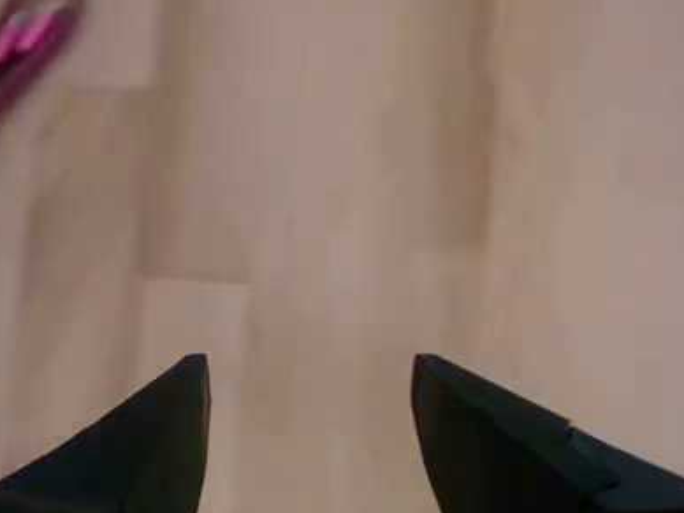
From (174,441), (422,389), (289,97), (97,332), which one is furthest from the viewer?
(289,97)

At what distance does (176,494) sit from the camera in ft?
0.24

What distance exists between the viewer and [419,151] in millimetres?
237

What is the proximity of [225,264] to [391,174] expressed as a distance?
7.5 centimetres

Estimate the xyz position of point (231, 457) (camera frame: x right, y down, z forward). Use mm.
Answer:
(-43, 78, 214)

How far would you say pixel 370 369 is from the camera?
224mm

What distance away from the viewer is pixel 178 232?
223 mm

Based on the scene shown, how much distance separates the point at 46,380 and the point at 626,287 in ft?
0.76

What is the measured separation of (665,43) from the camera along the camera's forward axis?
0.25m

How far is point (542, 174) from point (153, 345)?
16.9cm

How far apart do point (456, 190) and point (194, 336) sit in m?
0.12

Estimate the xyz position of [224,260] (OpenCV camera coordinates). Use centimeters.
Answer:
(-4.7, 0.2, 22.3)

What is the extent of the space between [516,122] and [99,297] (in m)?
0.18

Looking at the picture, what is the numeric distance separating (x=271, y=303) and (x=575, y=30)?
167 mm

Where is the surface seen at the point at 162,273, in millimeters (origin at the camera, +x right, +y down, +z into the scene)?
(-72, 7, 220)

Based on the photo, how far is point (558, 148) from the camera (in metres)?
0.24

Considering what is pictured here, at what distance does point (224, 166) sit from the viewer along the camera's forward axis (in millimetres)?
228

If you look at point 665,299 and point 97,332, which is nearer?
point 97,332

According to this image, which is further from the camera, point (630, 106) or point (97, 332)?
point (630, 106)

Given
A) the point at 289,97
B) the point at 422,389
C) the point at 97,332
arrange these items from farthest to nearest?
the point at 289,97 > the point at 97,332 > the point at 422,389

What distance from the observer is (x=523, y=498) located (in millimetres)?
73

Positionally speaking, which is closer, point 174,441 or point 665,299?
point 174,441

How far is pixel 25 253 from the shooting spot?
0.705ft
